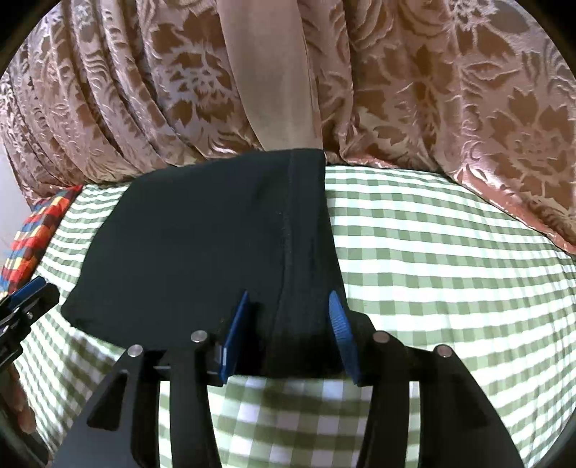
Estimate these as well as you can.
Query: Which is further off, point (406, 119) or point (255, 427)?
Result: point (406, 119)
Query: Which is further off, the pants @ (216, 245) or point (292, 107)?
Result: point (292, 107)
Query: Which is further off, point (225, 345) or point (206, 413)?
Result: point (225, 345)
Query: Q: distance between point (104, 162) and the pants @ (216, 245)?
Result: 421mm
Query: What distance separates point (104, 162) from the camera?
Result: 333mm
